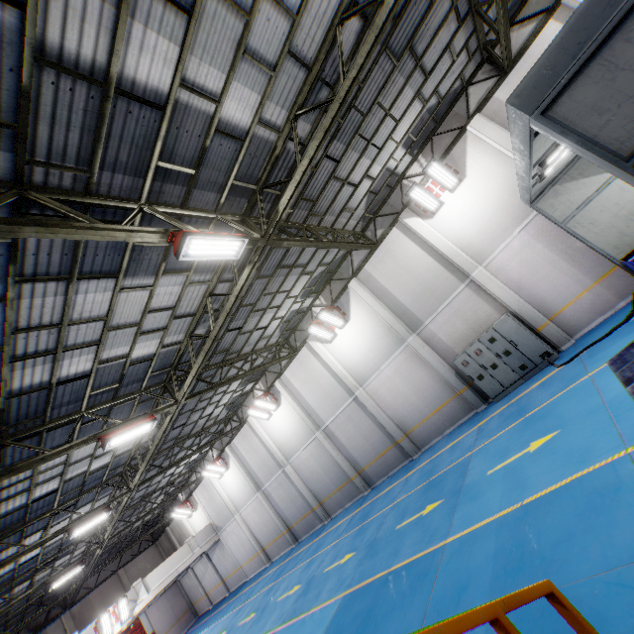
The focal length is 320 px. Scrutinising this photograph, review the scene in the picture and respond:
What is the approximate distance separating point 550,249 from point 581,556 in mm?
10211

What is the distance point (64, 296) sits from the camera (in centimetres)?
692

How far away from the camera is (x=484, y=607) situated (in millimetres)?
2109

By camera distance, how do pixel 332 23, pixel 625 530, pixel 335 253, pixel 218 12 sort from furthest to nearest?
pixel 335 253
pixel 332 23
pixel 218 12
pixel 625 530

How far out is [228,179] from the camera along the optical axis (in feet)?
25.0

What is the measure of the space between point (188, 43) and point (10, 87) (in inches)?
102

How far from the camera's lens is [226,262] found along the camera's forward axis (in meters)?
9.56

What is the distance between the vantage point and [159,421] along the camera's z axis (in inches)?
591

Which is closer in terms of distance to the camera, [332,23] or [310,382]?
[332,23]

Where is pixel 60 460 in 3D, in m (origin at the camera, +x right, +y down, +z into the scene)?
(-9.33, 5.21, 11.55)

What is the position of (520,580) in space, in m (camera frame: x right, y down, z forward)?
(2.94, 3.80, 4.58)

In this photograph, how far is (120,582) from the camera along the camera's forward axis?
1168 inches

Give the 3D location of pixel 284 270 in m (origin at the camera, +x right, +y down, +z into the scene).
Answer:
(-1.30, -1.86, 12.78)

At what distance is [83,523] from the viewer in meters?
13.8

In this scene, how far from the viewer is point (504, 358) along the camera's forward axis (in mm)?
12000

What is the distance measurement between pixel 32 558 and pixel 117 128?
2223 cm

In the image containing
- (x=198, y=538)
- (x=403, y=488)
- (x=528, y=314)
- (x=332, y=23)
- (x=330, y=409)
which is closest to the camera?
(x=332, y=23)

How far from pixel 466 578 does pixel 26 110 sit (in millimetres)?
9995

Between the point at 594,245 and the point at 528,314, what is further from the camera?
the point at 528,314

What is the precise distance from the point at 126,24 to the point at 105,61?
0.59 metres

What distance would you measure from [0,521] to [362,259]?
1771 centimetres

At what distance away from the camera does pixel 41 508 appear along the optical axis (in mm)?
13188

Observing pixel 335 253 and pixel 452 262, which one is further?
pixel 335 253
